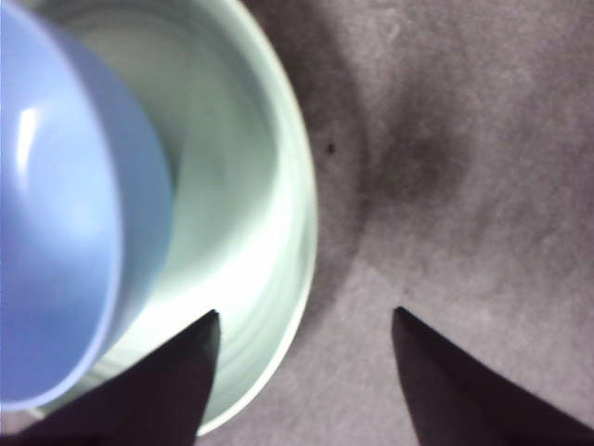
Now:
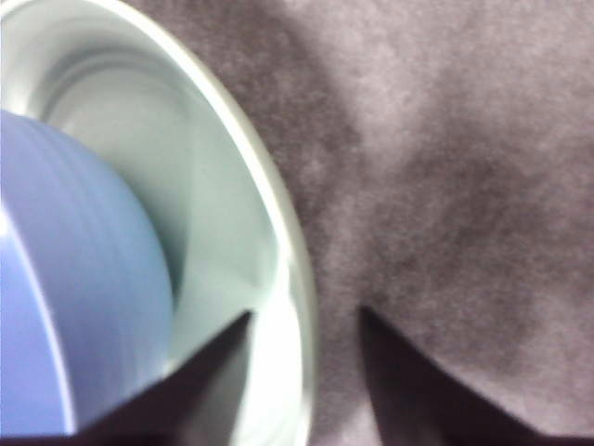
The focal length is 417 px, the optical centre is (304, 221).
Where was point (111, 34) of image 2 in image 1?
out of view
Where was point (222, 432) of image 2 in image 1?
on the gripper
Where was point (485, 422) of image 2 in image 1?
on the gripper
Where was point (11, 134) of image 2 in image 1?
out of view
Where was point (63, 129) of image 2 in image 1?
out of view
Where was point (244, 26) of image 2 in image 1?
out of view
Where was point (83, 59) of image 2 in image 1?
out of view
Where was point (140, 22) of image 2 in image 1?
out of view
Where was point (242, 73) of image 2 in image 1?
out of view
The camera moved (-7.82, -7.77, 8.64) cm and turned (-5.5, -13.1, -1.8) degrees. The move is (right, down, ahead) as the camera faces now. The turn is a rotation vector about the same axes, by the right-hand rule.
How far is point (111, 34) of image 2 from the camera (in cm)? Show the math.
In image 1: out of view, so can't triangulate
Estimated depth ≈ 14.3 cm
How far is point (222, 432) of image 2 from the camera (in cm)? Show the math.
In image 1: it moves with the camera, so can't triangulate
Estimated depth ≈ 9.3 cm
